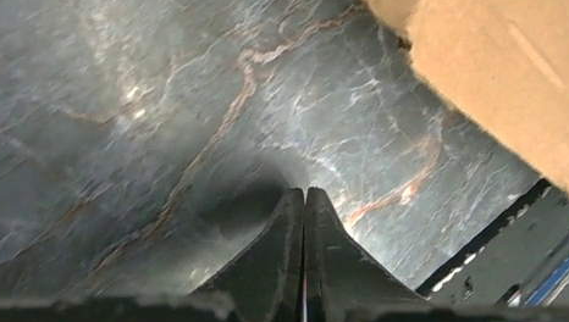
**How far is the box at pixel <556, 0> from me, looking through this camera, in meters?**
0.151 m

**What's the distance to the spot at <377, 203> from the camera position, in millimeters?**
177 mm

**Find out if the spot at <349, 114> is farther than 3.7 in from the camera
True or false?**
True

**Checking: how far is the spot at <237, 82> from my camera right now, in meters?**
0.132 m

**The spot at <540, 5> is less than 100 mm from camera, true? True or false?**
False

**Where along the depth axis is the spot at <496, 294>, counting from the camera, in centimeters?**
24.7 cm

